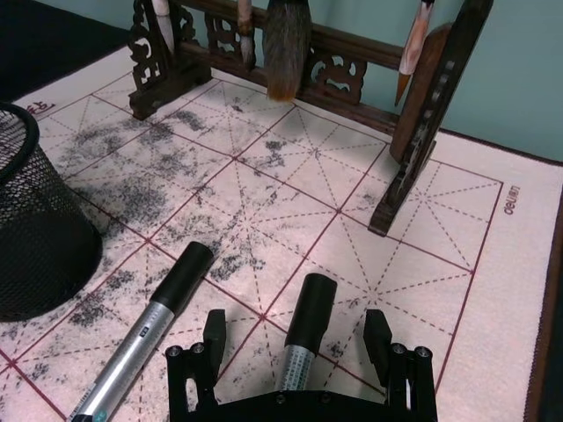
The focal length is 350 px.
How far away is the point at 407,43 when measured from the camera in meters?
0.191

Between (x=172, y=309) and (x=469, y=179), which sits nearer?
(x=172, y=309)

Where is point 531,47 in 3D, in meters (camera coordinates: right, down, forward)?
(0.191, -0.124, 0.261)

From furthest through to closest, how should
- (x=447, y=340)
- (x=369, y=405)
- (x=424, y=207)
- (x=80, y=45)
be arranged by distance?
(x=80, y=45) → (x=424, y=207) → (x=447, y=340) → (x=369, y=405)

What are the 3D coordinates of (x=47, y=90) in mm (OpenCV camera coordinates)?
(-249, -130, 369)

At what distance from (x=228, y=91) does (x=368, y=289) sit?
25.5cm

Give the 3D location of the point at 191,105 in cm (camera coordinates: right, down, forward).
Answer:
(-8.9, -10.7, 34.9)

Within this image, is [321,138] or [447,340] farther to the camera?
[321,138]

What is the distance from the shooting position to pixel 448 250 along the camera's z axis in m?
0.236

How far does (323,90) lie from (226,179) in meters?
0.101

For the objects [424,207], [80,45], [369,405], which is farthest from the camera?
[80,45]

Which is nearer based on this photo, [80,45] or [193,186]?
[193,186]

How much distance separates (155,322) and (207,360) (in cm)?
7.0

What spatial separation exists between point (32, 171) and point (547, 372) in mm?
285

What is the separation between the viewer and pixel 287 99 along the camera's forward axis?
253mm

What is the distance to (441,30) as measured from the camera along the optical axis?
0.605ft

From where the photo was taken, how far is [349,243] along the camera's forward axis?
0.240 meters

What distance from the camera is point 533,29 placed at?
0.253 meters

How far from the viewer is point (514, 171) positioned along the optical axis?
0.285 m

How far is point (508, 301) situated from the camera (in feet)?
0.689

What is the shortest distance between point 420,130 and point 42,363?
254 mm

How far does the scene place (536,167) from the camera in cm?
28.7

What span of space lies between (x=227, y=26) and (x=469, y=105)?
0.222 meters
